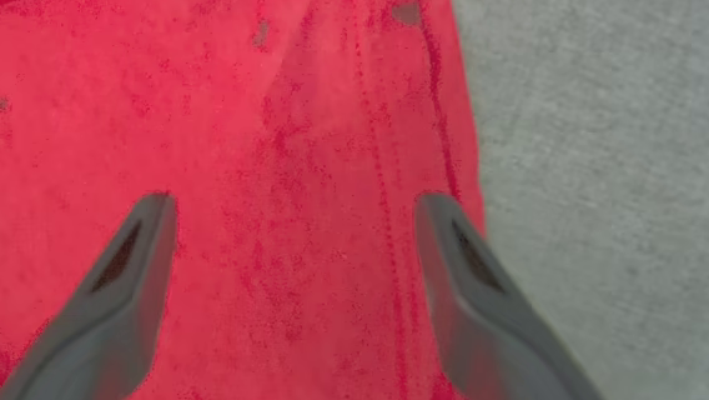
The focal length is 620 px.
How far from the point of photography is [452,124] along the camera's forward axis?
0.161m

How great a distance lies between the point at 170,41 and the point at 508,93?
0.089m

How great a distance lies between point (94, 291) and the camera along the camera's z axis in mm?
82

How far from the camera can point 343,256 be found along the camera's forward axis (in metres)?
0.160

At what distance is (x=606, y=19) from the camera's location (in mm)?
162

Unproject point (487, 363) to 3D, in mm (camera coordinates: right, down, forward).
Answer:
(17, 21, 82)

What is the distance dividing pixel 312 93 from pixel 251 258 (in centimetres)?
4.6

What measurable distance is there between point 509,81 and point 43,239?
13.0cm

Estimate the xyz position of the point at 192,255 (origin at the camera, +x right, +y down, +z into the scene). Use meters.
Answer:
(-0.043, 0.015, 0.158)

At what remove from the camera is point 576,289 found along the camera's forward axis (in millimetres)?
171

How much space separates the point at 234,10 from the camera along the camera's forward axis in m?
0.150

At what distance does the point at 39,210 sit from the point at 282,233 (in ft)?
0.215

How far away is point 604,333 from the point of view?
0.174 metres

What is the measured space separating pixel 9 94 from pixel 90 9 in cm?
3.2

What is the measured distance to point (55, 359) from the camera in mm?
71

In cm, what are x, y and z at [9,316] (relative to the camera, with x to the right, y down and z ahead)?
(-9.3, 3.2, 15.6)

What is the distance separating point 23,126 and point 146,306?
0.312 ft

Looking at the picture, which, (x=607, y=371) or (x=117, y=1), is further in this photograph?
(x=607, y=371)

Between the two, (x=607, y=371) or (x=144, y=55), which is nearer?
(x=144, y=55)

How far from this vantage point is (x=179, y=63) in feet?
0.500
